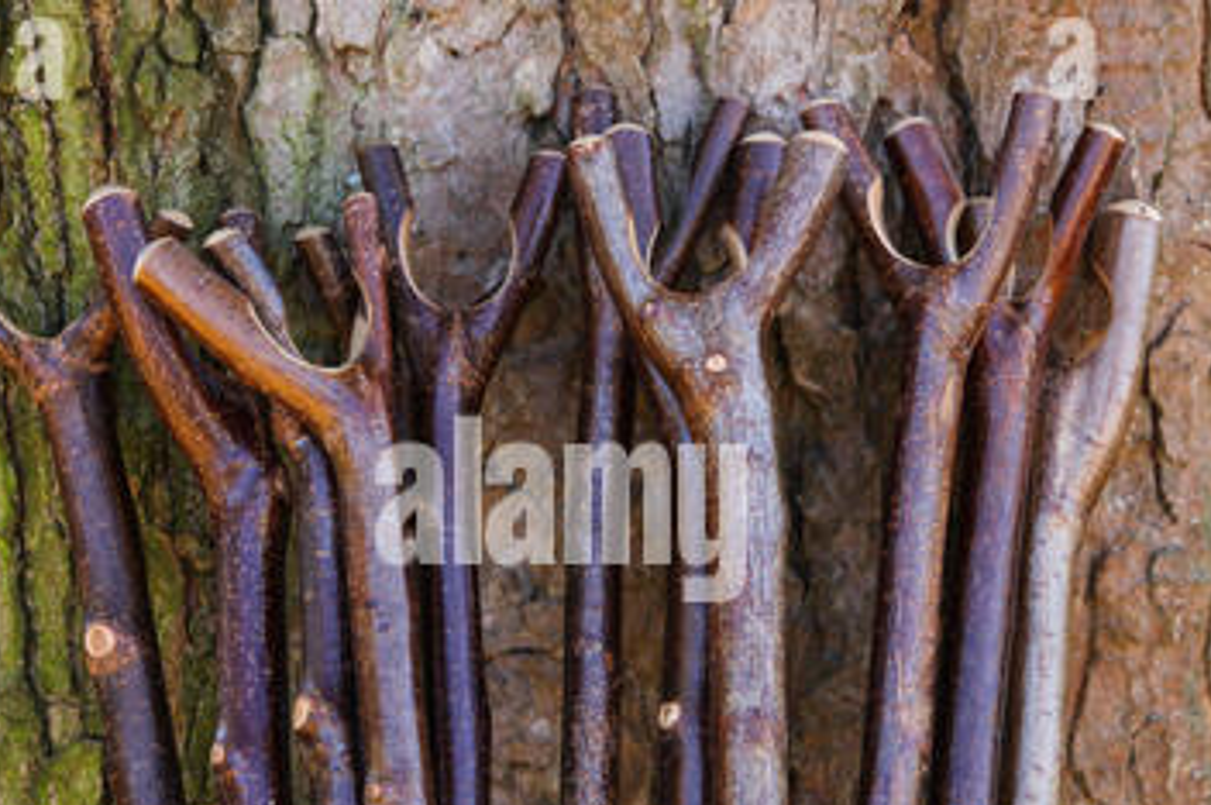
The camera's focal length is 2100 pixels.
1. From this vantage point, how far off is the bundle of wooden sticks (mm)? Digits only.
875
